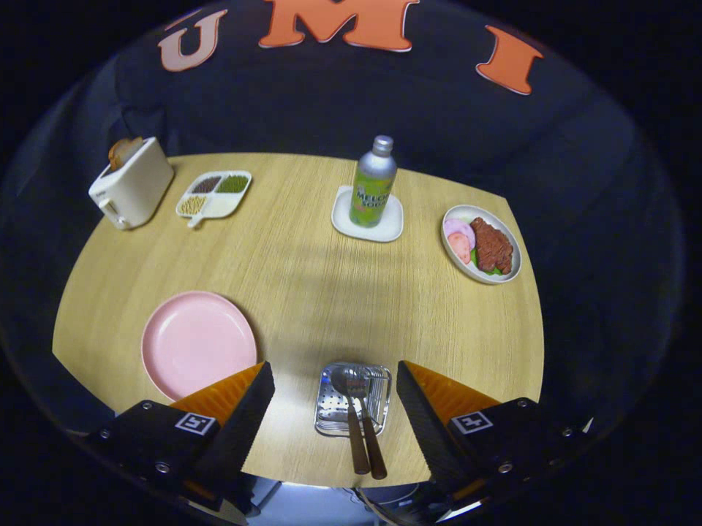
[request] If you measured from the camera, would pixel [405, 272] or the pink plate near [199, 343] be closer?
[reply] The pink plate near [199, 343]
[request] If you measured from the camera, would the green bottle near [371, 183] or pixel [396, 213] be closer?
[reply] The green bottle near [371, 183]
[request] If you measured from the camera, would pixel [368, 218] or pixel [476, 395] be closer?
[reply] Pixel [476, 395]
